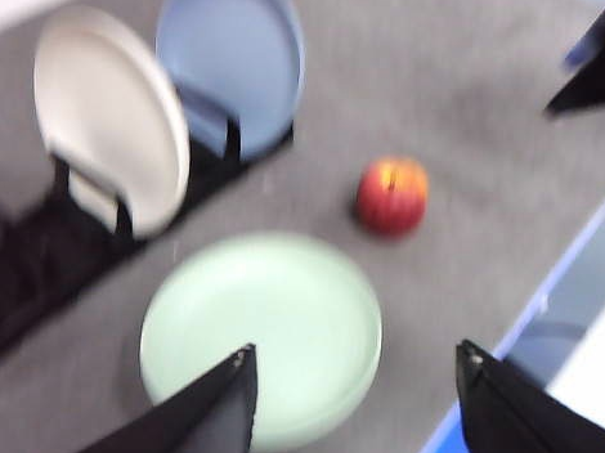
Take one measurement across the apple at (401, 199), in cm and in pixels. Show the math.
Actual size ≈ 6.9 cm
Edges: (359, 187), (426, 207)
Apparent size = √((426 - 359)² + (207 - 187)²) = 70 px
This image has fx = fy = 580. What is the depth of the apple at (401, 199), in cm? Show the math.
Depth = focal length · actual size / apparent size = 580 · 6.9 / 70 = 57.2 cm
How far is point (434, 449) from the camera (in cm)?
47.8
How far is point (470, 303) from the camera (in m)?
0.549
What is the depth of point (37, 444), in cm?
45.2
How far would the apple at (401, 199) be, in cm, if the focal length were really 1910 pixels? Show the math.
Depth = focal length · actual size / apparent size = 1910 · 6.9 / 70 = 188.3 cm
